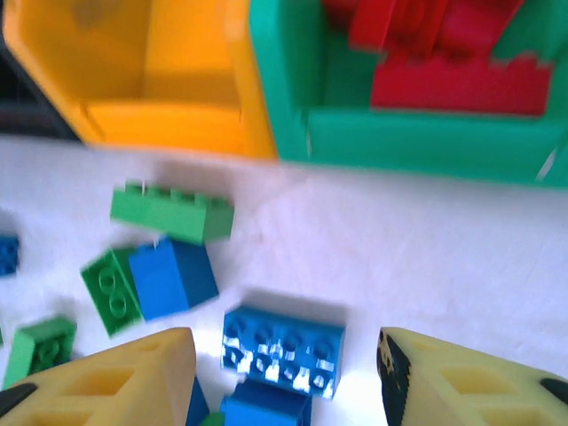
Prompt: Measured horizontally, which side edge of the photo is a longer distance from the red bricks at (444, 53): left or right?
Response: Left.

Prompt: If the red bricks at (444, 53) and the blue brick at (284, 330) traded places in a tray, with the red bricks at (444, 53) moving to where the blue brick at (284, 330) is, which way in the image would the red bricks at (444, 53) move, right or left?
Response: Left.

